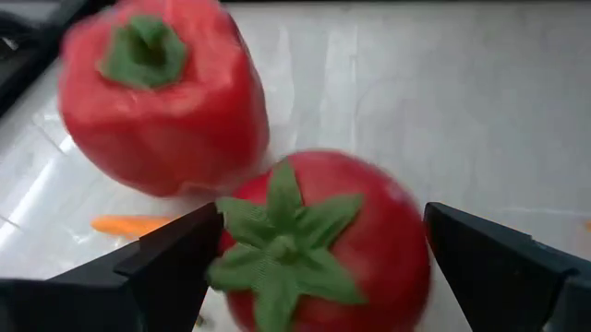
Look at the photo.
Q1. Please work out how wide the green calyx seen at <142, 63> is. (in inches) Digits only.
A1. 1.0

Q2. Given the lumpy red bell pepper seen at <162, 98> and the small red tomato seen at <320, 268>, return the one farther from the camera.
A2. lumpy red bell pepper

Q3. At what distance from the camera does the green calyx seen at <142, 63> appear? (in inches) Digits only.
A3. 3.8

